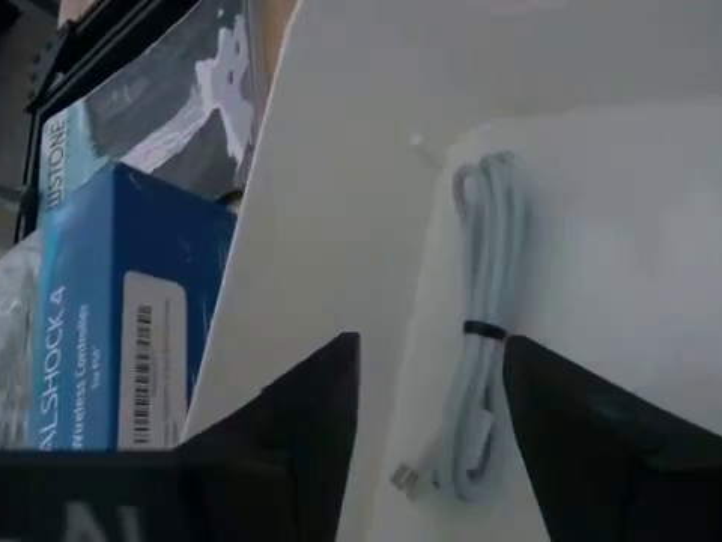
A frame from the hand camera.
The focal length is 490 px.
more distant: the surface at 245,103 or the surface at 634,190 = surface at 245,103
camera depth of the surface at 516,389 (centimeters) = 9.5
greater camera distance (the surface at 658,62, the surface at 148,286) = surface at 148,286
